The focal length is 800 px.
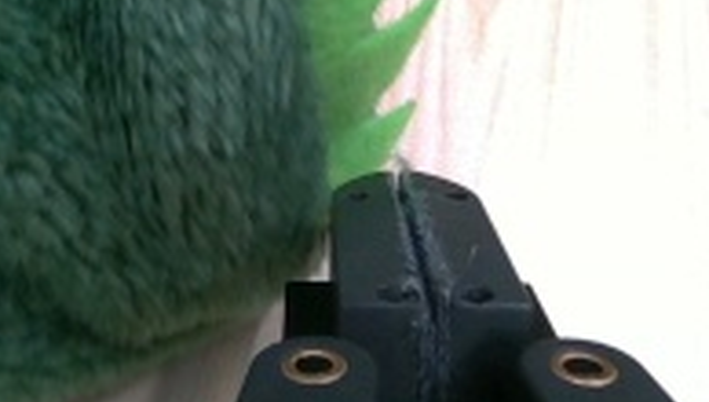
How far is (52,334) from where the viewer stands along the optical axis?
112 mm

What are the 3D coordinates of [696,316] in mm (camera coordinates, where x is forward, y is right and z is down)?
(147, 62, 21)

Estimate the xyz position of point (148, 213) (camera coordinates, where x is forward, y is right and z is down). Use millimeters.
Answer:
(100, -26, 2)

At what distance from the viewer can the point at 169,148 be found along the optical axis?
9.7cm

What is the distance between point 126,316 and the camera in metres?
0.11

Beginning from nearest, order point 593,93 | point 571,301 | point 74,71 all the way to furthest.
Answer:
point 74,71, point 571,301, point 593,93

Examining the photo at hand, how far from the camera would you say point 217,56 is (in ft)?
0.31

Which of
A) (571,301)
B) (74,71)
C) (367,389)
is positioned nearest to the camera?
(367,389)

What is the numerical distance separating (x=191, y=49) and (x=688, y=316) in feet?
0.34

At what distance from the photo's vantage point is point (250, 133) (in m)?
0.09

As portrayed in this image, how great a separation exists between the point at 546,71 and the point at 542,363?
0.11 m

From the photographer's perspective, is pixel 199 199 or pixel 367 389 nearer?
pixel 367 389

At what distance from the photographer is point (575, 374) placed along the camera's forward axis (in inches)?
2.74

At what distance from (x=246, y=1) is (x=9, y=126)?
3.2 centimetres

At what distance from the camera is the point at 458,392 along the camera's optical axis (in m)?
0.08

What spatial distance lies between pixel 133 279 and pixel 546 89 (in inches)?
3.93

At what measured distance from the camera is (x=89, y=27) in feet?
0.30

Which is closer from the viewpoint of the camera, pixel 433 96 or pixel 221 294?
pixel 221 294

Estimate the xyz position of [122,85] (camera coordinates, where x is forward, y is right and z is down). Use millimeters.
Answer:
(94, -28, -14)

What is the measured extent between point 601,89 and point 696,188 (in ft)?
0.09

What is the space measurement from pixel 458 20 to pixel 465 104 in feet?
0.07

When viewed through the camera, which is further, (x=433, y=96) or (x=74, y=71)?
(x=433, y=96)

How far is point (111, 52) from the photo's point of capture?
0.09 meters
